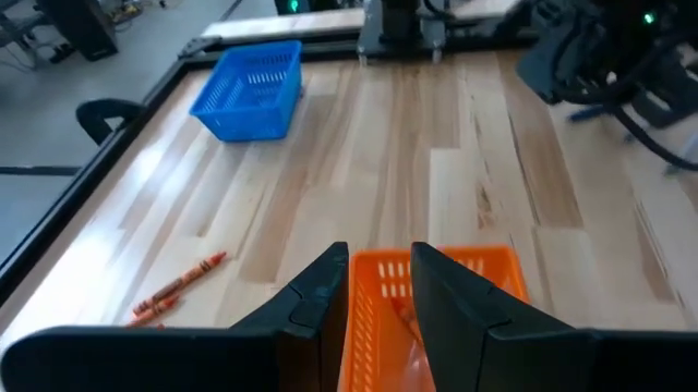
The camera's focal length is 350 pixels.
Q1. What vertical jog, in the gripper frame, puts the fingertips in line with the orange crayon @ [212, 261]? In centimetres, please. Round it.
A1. 11 down

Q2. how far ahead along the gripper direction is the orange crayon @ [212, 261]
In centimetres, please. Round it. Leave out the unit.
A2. 19

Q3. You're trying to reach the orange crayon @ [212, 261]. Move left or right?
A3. left

